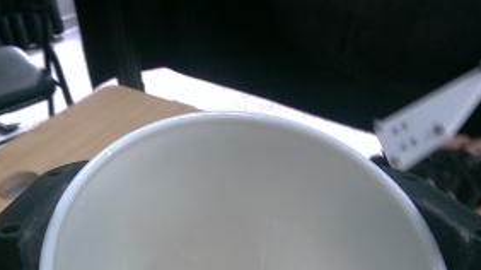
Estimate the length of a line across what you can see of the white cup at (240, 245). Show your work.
True span ≈ 7.4 cm
Opposite edges: (43, 245), (435, 245)
Span in pixels = 435 − 43 = 392 px
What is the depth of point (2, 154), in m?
0.471
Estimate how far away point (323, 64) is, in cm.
116.0
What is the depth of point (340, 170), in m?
0.081
